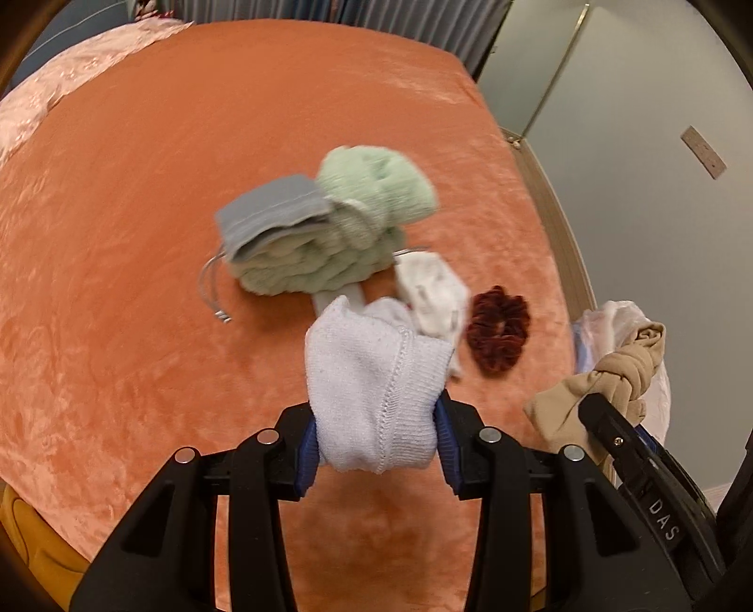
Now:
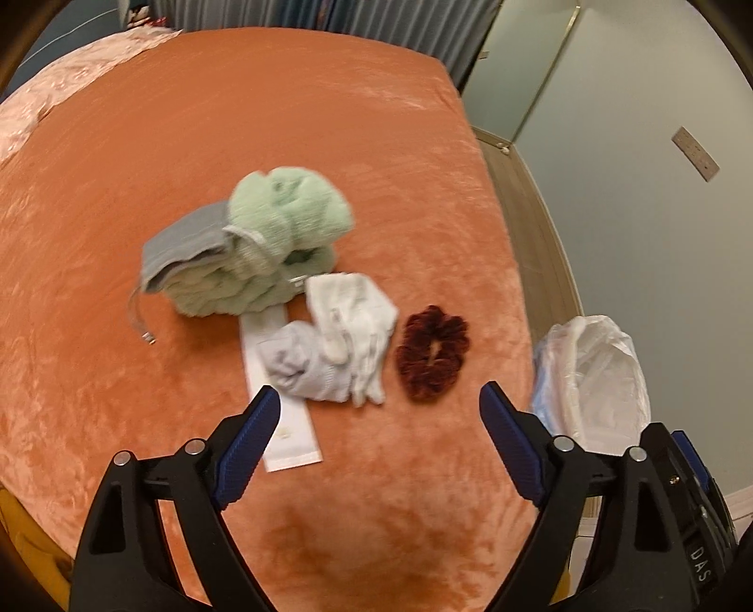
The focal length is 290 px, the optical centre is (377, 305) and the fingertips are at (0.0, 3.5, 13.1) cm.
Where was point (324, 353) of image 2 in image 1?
[421, 327]
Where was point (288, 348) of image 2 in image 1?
[388, 322]
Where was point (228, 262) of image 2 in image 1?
[324, 233]
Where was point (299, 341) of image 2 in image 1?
[396, 316]
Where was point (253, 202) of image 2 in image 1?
[354, 174]
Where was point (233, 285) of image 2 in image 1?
[317, 260]
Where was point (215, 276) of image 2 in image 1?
[302, 249]
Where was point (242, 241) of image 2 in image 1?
[344, 211]
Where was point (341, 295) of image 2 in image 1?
[426, 273]
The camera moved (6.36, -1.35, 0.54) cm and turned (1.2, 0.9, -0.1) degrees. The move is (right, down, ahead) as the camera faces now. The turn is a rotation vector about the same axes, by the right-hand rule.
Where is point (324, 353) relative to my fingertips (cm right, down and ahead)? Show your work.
Match in image 1: (421, 327)
Lens distortion: small
Corrected for the turn = (421, 327) rotated by (-1.2, -0.9, 0.1) degrees = (416, 333)
Shift in x = 416 - 324 = 92 px
Pixels from centre = 416 - 377 = 39 px
Depth = (focal length * move right - pixels from centre * move ahead) / shift = (290 * 6.36 - 39 * 0.54) / 92 = (1844.4 - 21.06) / 92 = 1823.34 / 92 = 19.8 cm
Right of the camera: about -3.8 cm
Down from the camera: about 3.3 cm
From the fingertips = (right, down, depth) - fingertips = (-3.8, 3.3, 19.8) - (0.0, 3.5, 13.1) = (-3.8, -0.2, 6.7) cm
Between the fingers? no
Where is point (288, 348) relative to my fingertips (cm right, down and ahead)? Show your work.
Match in image 1: (388, 322)
Lens distortion: small
Corrected for the turn = (388, 322) rotated by (-1.2, -0.9, 0.1) degrees = (383, 328)
Shift in x = 383 - 288 = 95 px
Pixels from centre = 383 - 377 = 6 px
Depth = (focal length * move right - pixels from centre * move ahead) / shift = (290 * 6.36 - 6 * 0.54) / 95 = (1844.4 - 3.24) / 95 = 1841.16 / 95 = 19.4 cm
Right of the camera: about -6.2 cm
Down from the camera: about 3.0 cm
From the fingertips = (right, down, depth) - fingertips = (-6.2, 3.0, 19.4) - (0.0, 3.5, 13.1) = (-6.2, -0.5, 6.3) cm
Between the fingers? no
